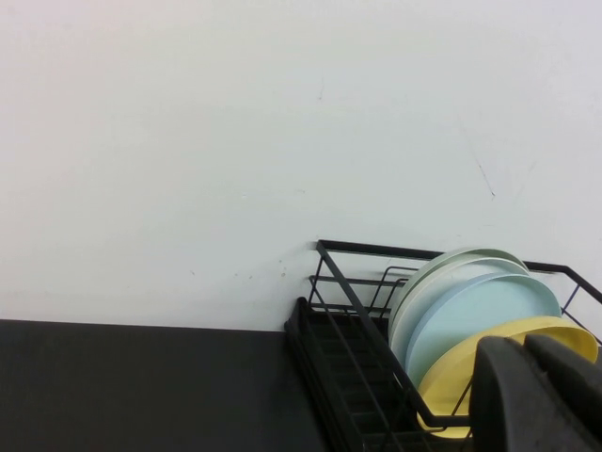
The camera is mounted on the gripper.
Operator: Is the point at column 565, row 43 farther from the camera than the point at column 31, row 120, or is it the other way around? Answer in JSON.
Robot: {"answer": "point at column 565, row 43"}
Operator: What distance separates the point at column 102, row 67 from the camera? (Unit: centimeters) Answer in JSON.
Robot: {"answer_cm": 54.2}
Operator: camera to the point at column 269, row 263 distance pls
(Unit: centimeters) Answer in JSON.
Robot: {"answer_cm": 70.4}
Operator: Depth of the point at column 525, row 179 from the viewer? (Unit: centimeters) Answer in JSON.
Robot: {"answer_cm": 74.5}
